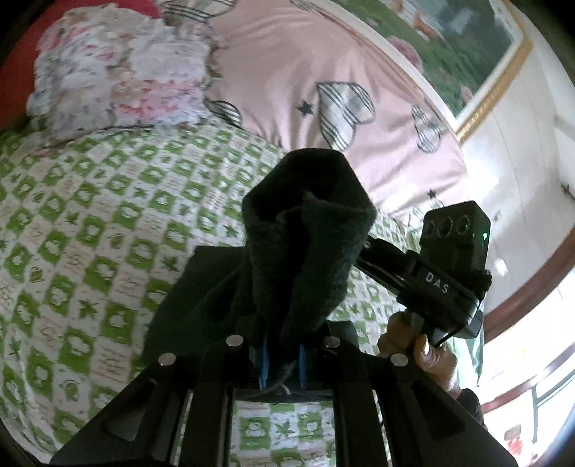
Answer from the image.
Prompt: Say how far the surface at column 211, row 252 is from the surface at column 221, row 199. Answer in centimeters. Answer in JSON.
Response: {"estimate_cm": 11.8}

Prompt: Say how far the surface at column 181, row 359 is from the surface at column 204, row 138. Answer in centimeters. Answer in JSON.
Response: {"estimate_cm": 45.1}

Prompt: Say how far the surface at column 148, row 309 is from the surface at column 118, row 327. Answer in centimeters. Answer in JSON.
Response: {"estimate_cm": 4.2}

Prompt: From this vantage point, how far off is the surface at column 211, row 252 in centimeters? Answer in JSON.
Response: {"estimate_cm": 26.9}

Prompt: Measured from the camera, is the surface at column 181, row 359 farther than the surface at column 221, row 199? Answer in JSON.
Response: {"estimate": false}

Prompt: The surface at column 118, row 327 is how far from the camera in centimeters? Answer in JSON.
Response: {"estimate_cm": 16.4}

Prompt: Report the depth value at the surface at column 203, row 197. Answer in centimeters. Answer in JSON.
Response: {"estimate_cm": 33.4}

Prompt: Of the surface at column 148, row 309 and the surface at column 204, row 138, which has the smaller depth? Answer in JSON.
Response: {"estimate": "surface at column 148, row 309"}

